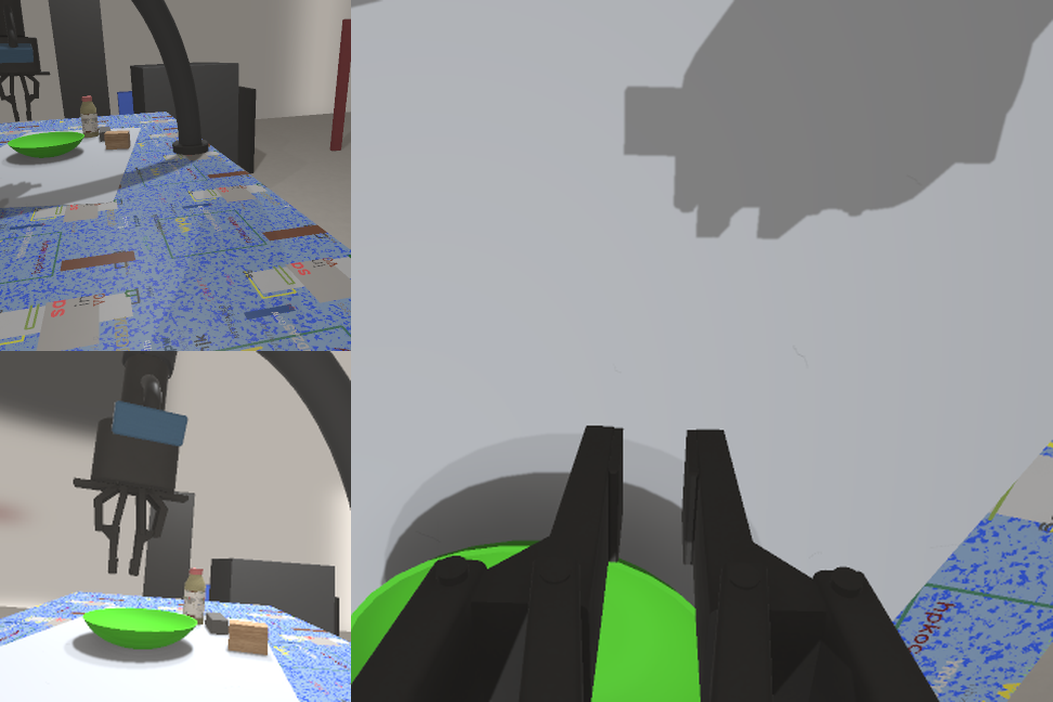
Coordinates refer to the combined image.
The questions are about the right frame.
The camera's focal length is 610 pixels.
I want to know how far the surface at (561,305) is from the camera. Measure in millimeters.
240 mm
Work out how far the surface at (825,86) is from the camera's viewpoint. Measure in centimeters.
21.2 cm
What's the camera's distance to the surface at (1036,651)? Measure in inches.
13.9 in
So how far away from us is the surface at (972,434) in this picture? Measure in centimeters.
28.3 cm
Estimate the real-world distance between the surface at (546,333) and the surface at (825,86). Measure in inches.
5.4 in
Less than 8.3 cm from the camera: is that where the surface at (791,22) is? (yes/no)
no
